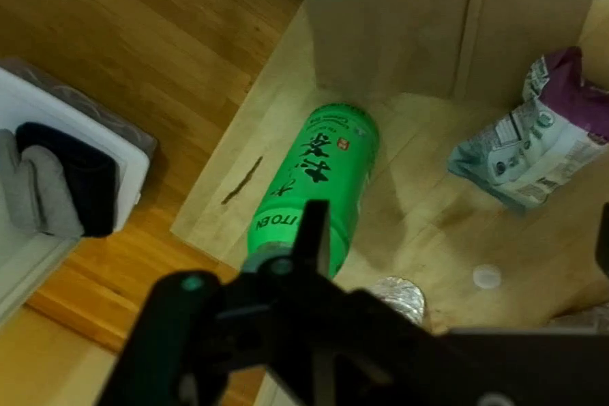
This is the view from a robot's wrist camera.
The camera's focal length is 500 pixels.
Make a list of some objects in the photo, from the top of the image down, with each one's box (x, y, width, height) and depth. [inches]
- green tea bottle: [244, 103, 135, 175], 13.9 in
- black cloth: [16, 123, 102, 114], 61.2 in
- white round cap: [473, 264, 28, 25], 19.5 in

